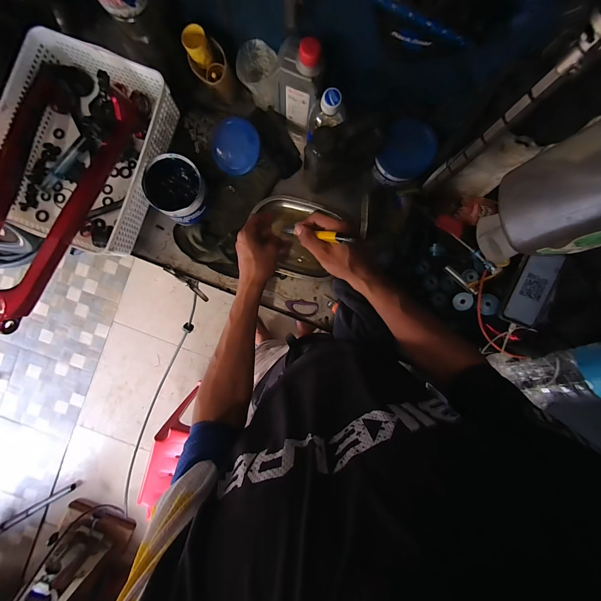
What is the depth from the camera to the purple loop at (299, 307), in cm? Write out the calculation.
Edges: (285, 304), (318, 310)
Actual size across the view ≈ 7.4 cm
Size in pixels = √((318 - 285)² + (310 - 304)²) = 34 px
Focal length ≈ 270 px
Distance from the camera = focal length · actual size / size in pixels = 270 · 7.4 / 34 = 58.8 cm
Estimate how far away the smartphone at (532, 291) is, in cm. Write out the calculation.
Edges: (549, 255), (518, 325)
Actual size across the view ≈ 14.0 cm
Size in pixels = √((549 - 518)² + (325 - 255)²) = 77 px
Distance from the camera = focal length · actual size / size in pixels = 270 · 14.0 / 77 = 49.1 cm
